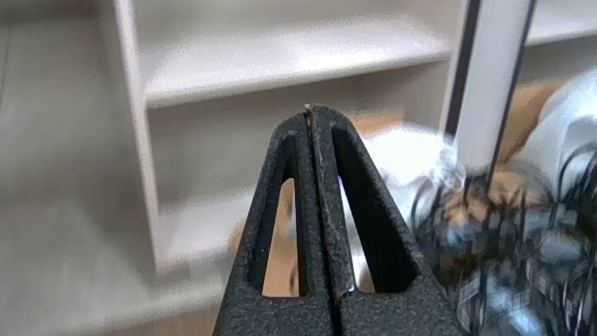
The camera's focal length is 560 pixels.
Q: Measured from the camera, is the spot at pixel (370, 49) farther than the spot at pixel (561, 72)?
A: no
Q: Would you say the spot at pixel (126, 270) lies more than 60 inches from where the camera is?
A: no
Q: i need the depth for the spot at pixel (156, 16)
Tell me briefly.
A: The spot at pixel (156, 16) sits about 45.2 inches away.
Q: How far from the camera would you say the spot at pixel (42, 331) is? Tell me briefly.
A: 40.8 inches.
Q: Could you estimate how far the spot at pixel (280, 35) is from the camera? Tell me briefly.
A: That's 42.2 inches.
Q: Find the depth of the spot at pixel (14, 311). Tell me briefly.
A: Depth: 42.2 inches.
